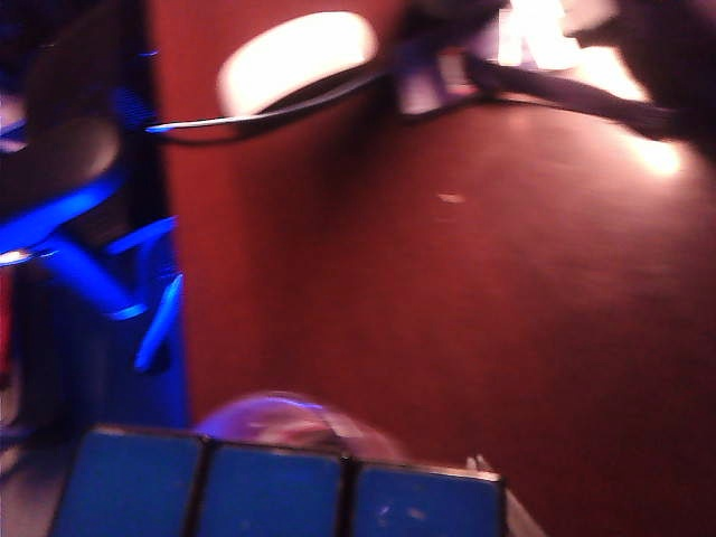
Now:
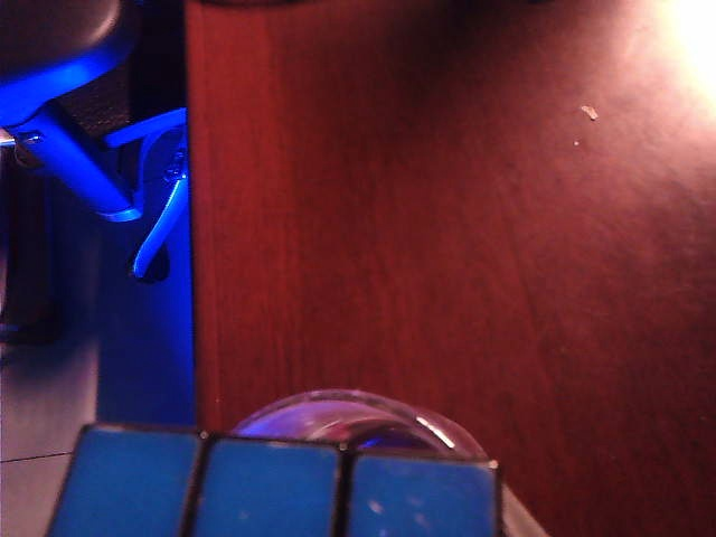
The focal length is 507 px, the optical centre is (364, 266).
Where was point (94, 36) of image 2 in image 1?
[97, 169]
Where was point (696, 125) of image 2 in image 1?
[521, 202]
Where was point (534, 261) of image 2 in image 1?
[419, 308]
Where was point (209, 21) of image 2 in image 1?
[183, 157]
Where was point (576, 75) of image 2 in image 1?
[440, 174]
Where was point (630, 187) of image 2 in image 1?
[480, 249]
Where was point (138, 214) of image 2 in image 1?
[139, 309]
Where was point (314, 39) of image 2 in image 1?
[260, 164]
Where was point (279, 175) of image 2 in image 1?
[237, 265]
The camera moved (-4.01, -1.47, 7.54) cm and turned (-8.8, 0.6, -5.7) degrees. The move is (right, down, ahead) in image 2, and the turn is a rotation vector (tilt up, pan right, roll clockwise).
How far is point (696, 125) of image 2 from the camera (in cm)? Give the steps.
Same point in image 1: (521, 202)
Lens distortion: small
Corrected for the turn = (521, 202) rotated by (8.8, -0.6, 5.7) degrees = (529, 138)
Shift in x = 529 - 696 = -167 px
Pixels from centre = 529 - 364 = 165 px
Depth = (focal length * move right - pixels from centre * move ahead) / shift = (507 * (-4.01) - 165 * 7.54) / (-167) = (-2033.07 - 1244.1) / (-167) = -3277.17 / (-167) = 19.6 cm
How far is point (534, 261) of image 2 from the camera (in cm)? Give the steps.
Same point in image 1: (419, 308)
Lens distortion: small
Corrected for the turn = (419, 308) rotated by (8.8, -0.6, 5.7) degrees = (413, 235)
Shift in x = 413 - 534 = -121 px
Pixels from centre = 413 - 364 = 49 px
Depth = (focal length * move right - pixels from centre * move ahead) / shift = (507 * (-4.01) - 49 * 7.54) / (-121) = (-2033.07 - 369.46) / (-121) = -2402.53 / (-121) = 19.9 cm
